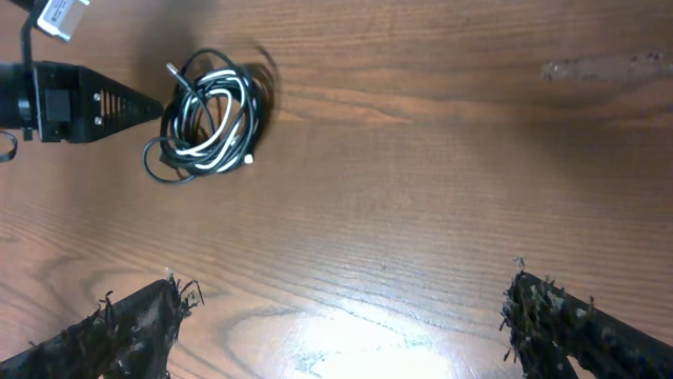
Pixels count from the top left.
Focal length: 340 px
[request] What distance separates the surface at 269,35 from the camera? Report lengths in inches. A rough figure will do. Just the number.
[reply] 15
[request] Give me the range from the camera to the surface at 361,151. Report lengths in inches. A rough figure will do. Just the number.
[reply] 12
[request] How far is the surface at 630,164 from where the picture was taken? Report lengths in inches. A rough figure will do. Just the number.
[reply] 9
